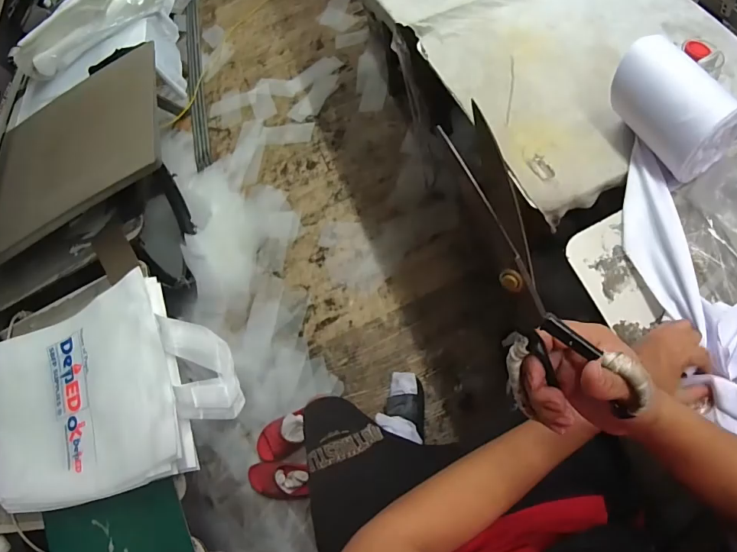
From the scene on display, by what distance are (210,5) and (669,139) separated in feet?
9.488

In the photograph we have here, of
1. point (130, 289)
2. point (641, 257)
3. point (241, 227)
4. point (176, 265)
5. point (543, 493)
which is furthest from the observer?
point (241, 227)

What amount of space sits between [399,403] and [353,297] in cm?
39.2

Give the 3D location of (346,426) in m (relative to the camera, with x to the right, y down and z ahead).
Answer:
(-0.038, 0.246, 0.742)

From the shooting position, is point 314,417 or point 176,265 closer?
point 314,417

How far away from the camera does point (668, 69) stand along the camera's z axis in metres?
0.425

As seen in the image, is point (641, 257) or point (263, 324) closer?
point (641, 257)

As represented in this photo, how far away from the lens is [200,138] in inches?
77.24

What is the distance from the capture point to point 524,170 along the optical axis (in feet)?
1.933

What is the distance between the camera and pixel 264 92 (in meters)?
1.988

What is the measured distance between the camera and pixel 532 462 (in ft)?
1.289

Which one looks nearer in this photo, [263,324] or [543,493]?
[543,493]

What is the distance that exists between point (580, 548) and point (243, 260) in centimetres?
140.2

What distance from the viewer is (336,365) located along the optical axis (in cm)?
138.4

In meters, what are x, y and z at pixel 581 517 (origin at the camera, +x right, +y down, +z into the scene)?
(0.239, 0.294, 0.463)

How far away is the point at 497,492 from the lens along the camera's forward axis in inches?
14.82

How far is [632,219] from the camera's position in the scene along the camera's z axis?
51.7cm

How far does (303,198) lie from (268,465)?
3.032 feet

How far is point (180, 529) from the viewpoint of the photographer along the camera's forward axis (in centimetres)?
54.4

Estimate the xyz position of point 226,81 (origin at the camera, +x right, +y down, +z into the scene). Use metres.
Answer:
(-0.707, -0.927, 2.095)

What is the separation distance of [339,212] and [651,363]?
51.62 inches

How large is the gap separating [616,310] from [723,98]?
0.293 meters

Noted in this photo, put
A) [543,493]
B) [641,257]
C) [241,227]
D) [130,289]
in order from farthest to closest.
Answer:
[241,227] > [130,289] > [543,493] > [641,257]
